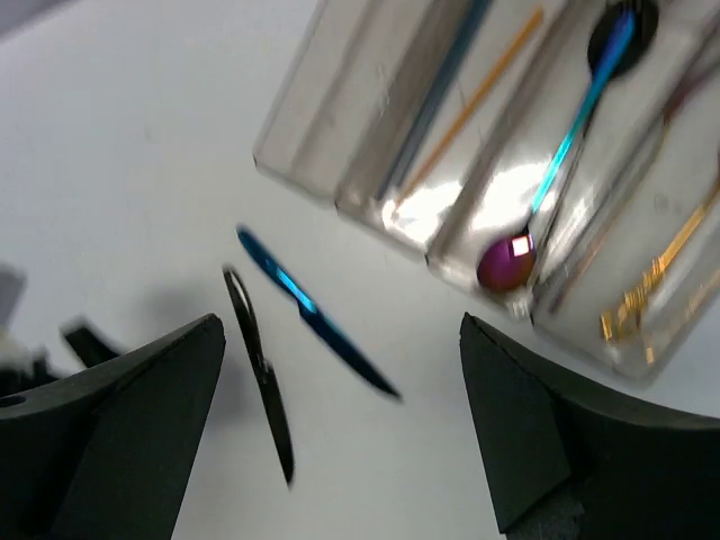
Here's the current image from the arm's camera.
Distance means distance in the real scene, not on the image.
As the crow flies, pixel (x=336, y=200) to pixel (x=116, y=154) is 26.3cm.
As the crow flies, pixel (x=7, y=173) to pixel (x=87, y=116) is 14.6cm.
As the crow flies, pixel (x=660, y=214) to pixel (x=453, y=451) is 23.9cm.
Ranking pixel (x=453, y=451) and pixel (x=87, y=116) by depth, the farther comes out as pixel (x=87, y=116).
